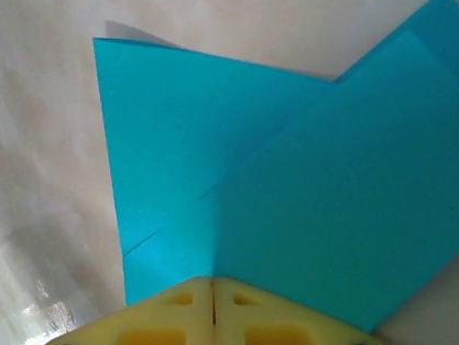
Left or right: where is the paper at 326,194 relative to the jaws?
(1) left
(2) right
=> 2
